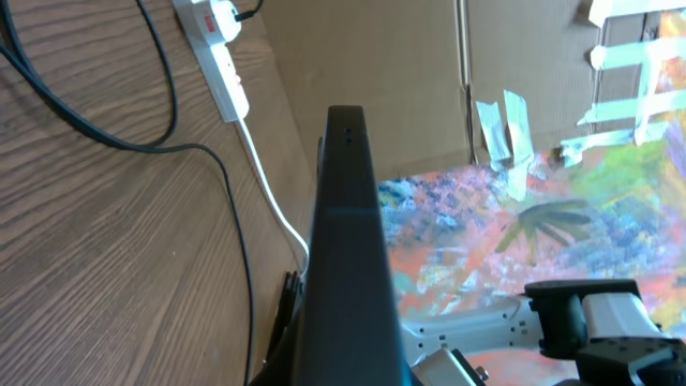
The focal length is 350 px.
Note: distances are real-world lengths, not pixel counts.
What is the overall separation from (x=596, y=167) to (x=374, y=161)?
64.0 cm

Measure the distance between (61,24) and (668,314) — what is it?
5.964 feet

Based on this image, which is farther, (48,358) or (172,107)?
(172,107)

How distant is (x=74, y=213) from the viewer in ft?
0.770

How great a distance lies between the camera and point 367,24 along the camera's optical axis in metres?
0.807

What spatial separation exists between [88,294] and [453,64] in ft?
2.796

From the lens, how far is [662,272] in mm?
1171

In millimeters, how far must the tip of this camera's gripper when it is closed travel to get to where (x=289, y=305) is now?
496

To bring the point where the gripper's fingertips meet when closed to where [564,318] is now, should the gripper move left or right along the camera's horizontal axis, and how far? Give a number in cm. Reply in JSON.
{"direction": "right", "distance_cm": 27.6}

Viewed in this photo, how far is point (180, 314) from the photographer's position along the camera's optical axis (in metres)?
0.322

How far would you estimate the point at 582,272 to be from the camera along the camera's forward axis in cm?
117.5

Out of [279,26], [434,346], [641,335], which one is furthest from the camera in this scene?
[279,26]

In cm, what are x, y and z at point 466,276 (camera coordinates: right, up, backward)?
(41.8, -28.1, -118.5)

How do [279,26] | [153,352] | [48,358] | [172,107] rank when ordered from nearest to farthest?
[48,358]
[153,352]
[172,107]
[279,26]

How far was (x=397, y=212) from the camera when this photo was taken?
106.5cm

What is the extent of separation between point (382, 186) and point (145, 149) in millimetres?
767

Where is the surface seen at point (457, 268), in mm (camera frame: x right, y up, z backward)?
(380, -252, -1170)

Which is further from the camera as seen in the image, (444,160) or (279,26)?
(444,160)

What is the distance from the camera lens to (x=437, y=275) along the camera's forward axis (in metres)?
1.184

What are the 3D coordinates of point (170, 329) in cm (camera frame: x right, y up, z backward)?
(-15.3, -12.0, -30.5)

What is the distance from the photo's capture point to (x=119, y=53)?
0.308 metres

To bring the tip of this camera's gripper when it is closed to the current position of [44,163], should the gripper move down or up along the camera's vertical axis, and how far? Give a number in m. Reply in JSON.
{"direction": "up", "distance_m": 0.053}

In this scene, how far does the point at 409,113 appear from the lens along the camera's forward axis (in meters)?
0.908

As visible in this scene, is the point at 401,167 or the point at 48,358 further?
the point at 401,167

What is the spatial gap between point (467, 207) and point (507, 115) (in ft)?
0.954

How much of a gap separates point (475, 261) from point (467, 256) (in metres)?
0.034

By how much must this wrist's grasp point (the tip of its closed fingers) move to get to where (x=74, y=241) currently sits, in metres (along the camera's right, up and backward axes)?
(-0.180, 0.001, -0.136)
